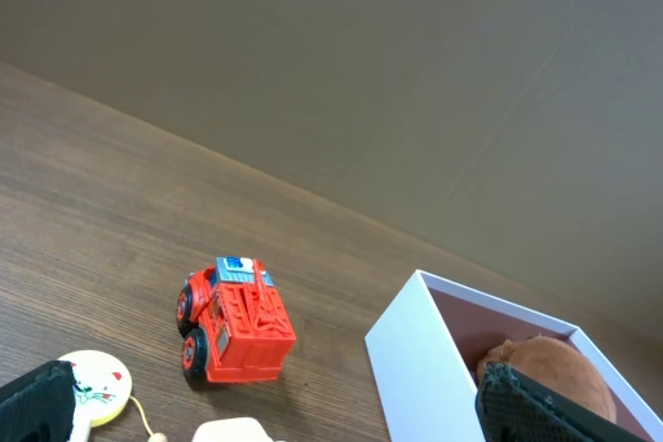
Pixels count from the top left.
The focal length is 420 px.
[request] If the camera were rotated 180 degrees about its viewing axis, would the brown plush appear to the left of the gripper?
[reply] yes
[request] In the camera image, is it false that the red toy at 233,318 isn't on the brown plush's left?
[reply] yes
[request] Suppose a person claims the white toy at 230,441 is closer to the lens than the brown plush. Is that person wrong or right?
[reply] right
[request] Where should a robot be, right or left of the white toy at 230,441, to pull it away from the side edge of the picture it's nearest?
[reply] right
